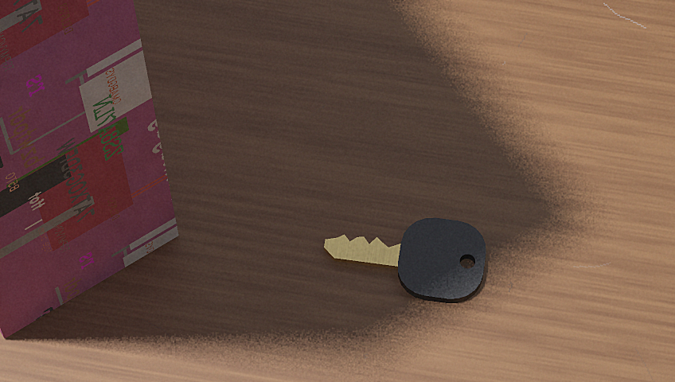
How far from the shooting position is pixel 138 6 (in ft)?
1.990

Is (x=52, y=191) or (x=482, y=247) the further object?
(x=482, y=247)

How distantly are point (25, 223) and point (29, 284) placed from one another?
32mm

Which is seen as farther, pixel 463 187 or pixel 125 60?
pixel 463 187

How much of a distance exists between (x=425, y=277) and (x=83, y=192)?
9.5 centimetres

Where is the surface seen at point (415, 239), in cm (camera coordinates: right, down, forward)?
(2.0, 1.2, 57.3)

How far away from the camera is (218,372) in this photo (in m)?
0.561

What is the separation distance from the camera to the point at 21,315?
560mm

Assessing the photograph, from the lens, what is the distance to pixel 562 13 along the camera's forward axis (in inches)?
23.77

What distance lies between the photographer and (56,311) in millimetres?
569

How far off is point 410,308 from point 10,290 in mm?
101

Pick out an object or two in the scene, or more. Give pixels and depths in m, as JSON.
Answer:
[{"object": "key", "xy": [423, 258], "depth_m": 0.570}]

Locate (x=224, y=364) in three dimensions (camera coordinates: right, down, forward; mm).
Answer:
(-28, 44, 562)

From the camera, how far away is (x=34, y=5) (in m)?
0.447

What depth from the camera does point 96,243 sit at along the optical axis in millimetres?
552

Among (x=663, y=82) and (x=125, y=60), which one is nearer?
(x=125, y=60)

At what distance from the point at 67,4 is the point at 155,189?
3.97 inches

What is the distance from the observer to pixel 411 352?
0.563m
